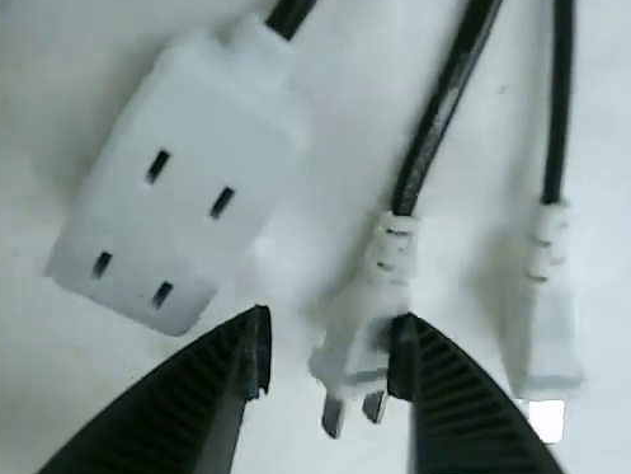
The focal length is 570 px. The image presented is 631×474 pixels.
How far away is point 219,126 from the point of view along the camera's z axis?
0.276ft

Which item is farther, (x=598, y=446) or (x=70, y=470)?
(x=598, y=446)

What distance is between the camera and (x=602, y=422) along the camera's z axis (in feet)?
0.448

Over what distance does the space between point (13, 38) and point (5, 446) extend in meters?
0.116

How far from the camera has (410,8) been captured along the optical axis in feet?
0.291

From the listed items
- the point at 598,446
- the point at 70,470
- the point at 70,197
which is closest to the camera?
the point at 70,470

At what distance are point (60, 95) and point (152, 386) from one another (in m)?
0.053

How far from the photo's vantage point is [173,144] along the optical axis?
0.278 feet

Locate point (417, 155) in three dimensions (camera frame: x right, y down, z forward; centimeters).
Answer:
(1.7, -1.4, 10.1)

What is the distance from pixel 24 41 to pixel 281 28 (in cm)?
4.4

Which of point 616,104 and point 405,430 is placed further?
point 405,430

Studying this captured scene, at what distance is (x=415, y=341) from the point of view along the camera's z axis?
11.1 centimetres

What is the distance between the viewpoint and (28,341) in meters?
0.133

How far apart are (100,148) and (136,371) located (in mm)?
59

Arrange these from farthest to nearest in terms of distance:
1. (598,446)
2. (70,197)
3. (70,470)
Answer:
(598,446), (70,197), (70,470)

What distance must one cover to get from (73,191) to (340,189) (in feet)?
0.170

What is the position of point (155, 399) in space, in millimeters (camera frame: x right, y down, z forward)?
(-27, 28, 97)

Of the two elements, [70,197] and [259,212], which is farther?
[70,197]

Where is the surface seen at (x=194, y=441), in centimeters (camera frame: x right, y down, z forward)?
(-1.9, 3.2, 8.9)

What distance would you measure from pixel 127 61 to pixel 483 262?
0.075 meters

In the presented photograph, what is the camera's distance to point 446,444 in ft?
0.289

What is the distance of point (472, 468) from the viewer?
83 mm

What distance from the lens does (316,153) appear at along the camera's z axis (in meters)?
0.103
